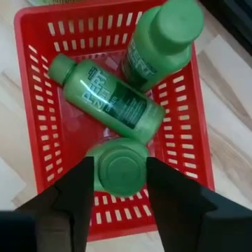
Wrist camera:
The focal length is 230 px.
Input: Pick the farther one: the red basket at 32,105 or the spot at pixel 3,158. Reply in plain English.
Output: The spot at pixel 3,158 is further away.
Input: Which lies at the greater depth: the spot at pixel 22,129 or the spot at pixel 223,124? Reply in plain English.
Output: The spot at pixel 223,124.
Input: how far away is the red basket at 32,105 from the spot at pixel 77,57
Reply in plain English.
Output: It comes to 7.6 centimetres.
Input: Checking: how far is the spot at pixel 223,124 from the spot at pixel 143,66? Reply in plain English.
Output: It comes to 12.0 centimetres.
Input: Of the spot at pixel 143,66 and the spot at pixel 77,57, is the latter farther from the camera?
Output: yes
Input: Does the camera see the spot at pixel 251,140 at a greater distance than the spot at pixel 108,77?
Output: yes
